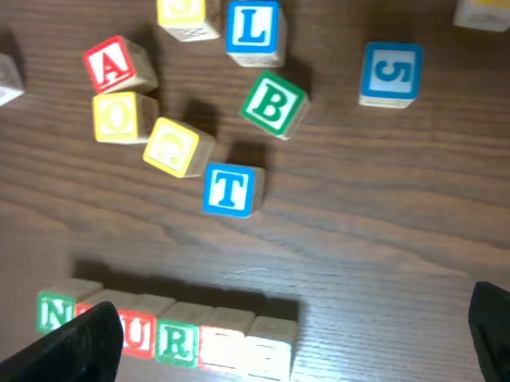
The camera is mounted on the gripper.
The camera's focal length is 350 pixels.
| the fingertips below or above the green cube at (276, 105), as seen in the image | Below. |
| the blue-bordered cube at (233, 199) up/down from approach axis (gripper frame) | Down 0.8 in. |
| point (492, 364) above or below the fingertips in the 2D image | Below. |
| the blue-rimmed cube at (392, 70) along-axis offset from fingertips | 5.2 in. |
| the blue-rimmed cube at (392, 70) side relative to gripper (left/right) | Right. |
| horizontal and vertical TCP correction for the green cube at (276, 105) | Left 0.2 in and up 1.3 in. |
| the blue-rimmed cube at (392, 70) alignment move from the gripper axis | Right 2.3 in and up 2.1 in. |
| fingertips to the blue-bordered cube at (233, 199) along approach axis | 4.8 in. |
